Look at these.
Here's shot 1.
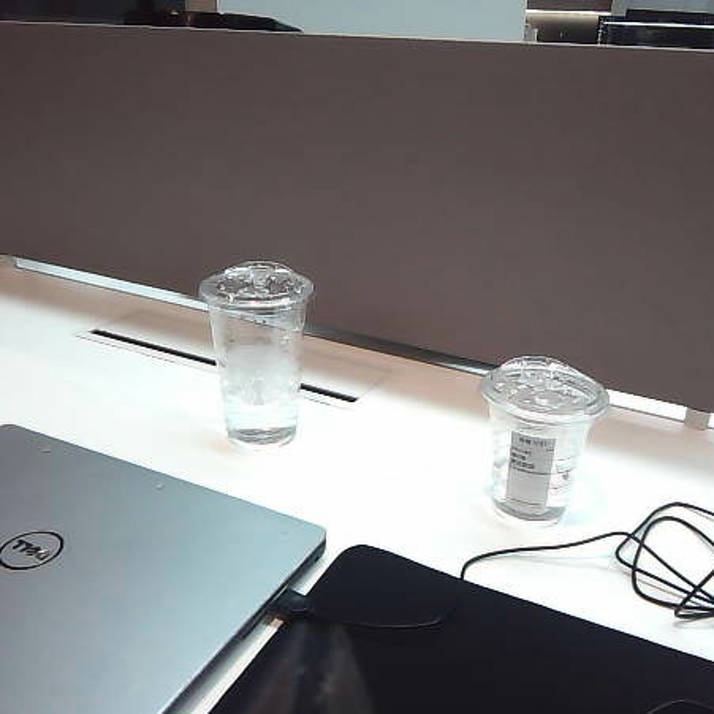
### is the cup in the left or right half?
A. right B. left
A. right

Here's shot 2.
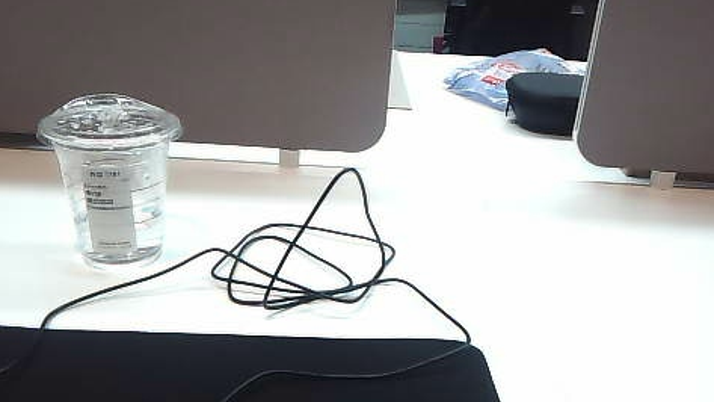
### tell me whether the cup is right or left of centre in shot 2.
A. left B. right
A. left

